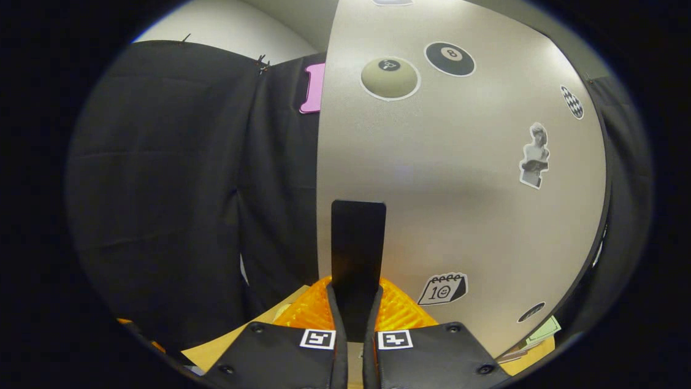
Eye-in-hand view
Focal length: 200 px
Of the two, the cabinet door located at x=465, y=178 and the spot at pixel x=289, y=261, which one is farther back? The spot at pixel x=289, y=261.
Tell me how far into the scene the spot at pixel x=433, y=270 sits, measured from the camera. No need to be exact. 13 cm.
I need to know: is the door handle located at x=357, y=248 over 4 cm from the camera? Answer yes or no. Yes.
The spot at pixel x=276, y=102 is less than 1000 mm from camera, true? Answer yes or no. Yes.
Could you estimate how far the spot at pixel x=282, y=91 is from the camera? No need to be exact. 56 cm.
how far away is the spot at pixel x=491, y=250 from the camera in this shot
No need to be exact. 12 cm.
